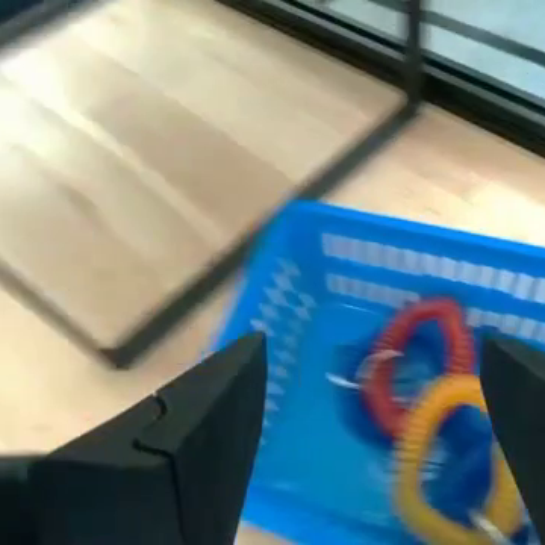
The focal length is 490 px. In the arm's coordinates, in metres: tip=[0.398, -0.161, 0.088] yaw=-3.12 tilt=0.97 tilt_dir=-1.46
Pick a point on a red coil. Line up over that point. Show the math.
Red coil: pixel (414, 356)
Going straight down, the gripper lands at: (393, 462)
Offset right in the picture: about 0.011 m
Offset up in the picture: about 0.041 m
Picture right, in the arm's axes = (cos(yaw), sin(yaw)) = (cos(-3.12), sin(-3.12)) = (-1.000, -0.022)
Picture up, in the arm's axes = (-sin(yaw), cos(yaw)) = (0.022, -1.000)
Move = offset right * picture right + offset up * picture up = 0.011 * (-1.000, -0.022) + 0.041 * (0.022, -1.000) = (-0.010, -0.041) m
Goal = tip + move = (0.398, -0.161) + (-0.010, -0.041) = (0.388, -0.202) m
Length of the move = sqrt((-0.010)^2 + (-0.041)^2) = 0.042 m
Lined up to begin with (within 0.02 m)? 0.042 >= 0.02, so no
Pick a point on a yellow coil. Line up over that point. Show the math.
Yellow coil: pixel (448, 441)
Going straight down, the gripper lands at: (393, 462)
Offset right in the picture: about 0.020 m
Offset up in the picture: about 0.003 m
Picture right, in the arm's axes = (cos(yaw), sin(yaw)) = (cos(-3.12), sin(-3.12)) = (-1.000, -0.022)
Picture up, in the arm's axes = (-sin(yaw), cos(yaw)) = (0.022, -1.000)
Move = offset right * picture right + offset up * picture up = 0.020 * (-1.000, -0.022) + 0.003 * (0.022, -1.000) = (-0.020, -0.003) m
Goal = tip + move = (0.398, -0.161) + (-0.020, -0.003) = (0.378, -0.164) m
Length of the move = sqrt((-0.020)^2 + (-0.003)^2) = 0.02022 m
Lined up to begin with (within 0.02 m)? 0.02022 >= 0.02, so no
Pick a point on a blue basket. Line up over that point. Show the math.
Blue basket: pixel (486, 305)
Going straight down, the gripper lands at: (393, 462)
Offset right in the picture: about 0.041 m
Offset up in the picture: about 0.054 m
Picture right, in the arm's axes = (cos(yaw), sin(yaw)) = (cos(-3.12), sin(-3.12)) = (-1.000, -0.022)
Picture up, in the arm's axes = (-sin(yaw), cos(yaw)) = (0.022, -1.000)
Move = offset right * picture right + offset up * picture up = 0.041 * (-1.000, -0.022) + 0.054 * (0.022, -1.000) = (-0.040, -0.055) m
Goal = tip + move = (0.398, -0.161) + (-0.040, -0.055) = (0.358, -0.216) m
Length of the move = sqrt((-0.040)^2 + (-0.055)^2) = 0.068 m
Lined up to begin with (within 0.02 m)? 0.068 >= 0.02, so no
